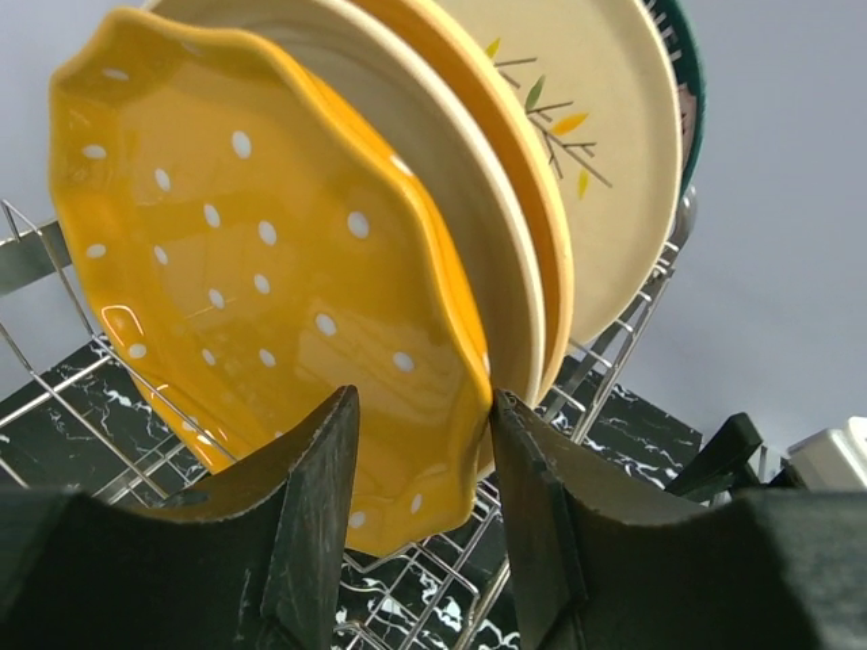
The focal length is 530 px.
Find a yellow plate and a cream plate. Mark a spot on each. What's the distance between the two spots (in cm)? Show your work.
Yellow plate: pixel (260, 267), depth: about 17.7 cm
Cream plate: pixel (585, 67), depth: about 20.1 cm
Difference across the image: about 14.1 cm
Depth difference = 20.1 - 17.7 = 2.4 cm
Distance = sqrt(difference across the image^2 + depth difference^2) = sqrt(14.1^2 + 2.4^2) = 14.3 cm
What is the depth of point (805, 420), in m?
0.690
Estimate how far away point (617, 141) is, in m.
0.206
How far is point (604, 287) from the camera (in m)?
0.229
